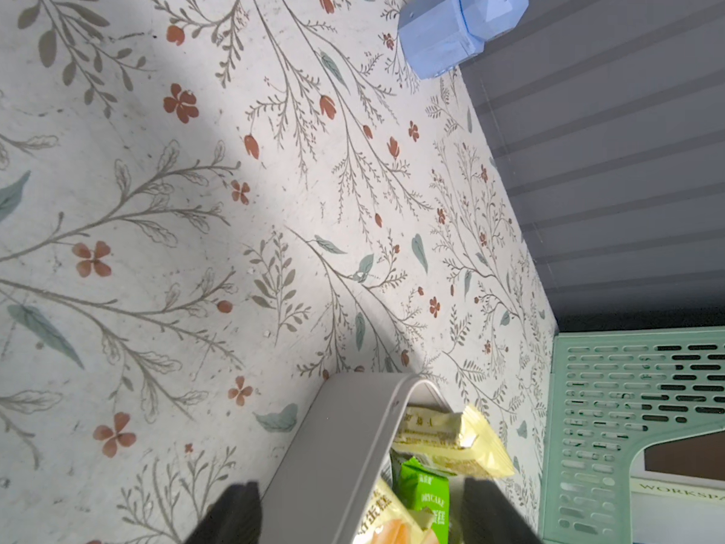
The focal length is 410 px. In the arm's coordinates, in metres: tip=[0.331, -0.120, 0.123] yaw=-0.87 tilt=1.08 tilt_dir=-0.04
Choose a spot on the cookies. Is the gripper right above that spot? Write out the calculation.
Cookies: pixel (404, 537)
Spot straight below the gripper: (142, 452)
Offset right in the image ≈ 0.125 m
Offset up in the image ≈ -0.052 m
Image right, in the arm's axes = (cos(yaw), sin(yaw)) = (cos(-0.87), sin(-0.87)) = (0.645, -0.764)
Image up, in the arm's axes = (-sin(yaw), cos(yaw)) = (0.764, 0.645)
Move = offset right · image right + offset up · image up = 0.125 · (0.645, -0.764) + (-0.052) · (0.764, 0.645) = (0.041, -0.129) m
Goal = tip + move = (0.331, -0.120) + (0.041, -0.129) = (0.372, -0.249) m
Length of the move = √(0.041² + (-0.129)²) = 0.135 m
Lined up (within 0.02 m)? 0.135 ≥ 0.02, so no
